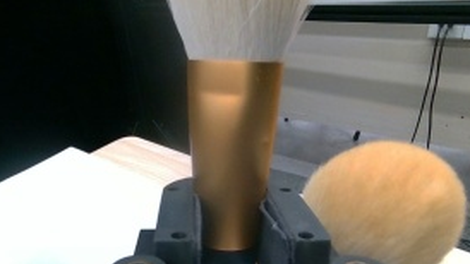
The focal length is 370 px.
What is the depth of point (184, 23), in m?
0.07
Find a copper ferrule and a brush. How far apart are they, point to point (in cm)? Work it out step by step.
Copper ferrule: pixel (235, 86), depth ≈ 6.8 cm
Brush: pixel (237, 19), depth ≈ 6.4 cm
Gap in the image plane ≈ 1.0 cm
Depth gap = 6.8 - 6.4 = 0.4 cm
Distance = √(gap in the image plane² + depth gap²) = √(1.0² + 0.4²) = 1.1 cm
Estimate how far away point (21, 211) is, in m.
0.42
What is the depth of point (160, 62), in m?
1.33
